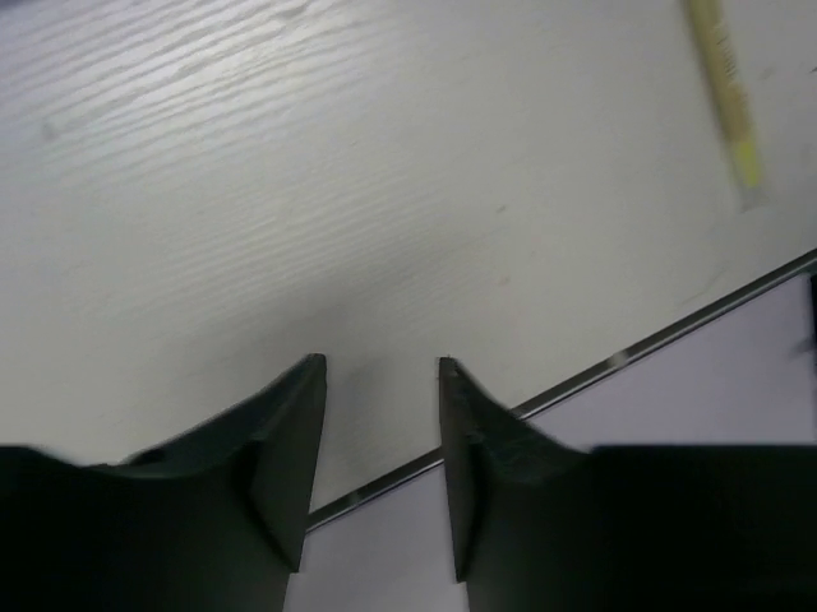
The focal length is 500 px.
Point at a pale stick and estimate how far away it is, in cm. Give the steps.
Pixel: (724, 96)
Endpoints: (715, 105), (747, 96)
Apparent size = sqrt((747 - 715)**2 + (105 - 96)**2) = 33 px
Physical size ~ 1.7 cm
Distance from the camera = focal length * physical size / apparent size = 500 * 1.7 / 33 = 25.8 cm
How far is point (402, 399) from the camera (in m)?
0.249
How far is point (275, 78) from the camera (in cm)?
19.8
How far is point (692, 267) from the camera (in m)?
0.272
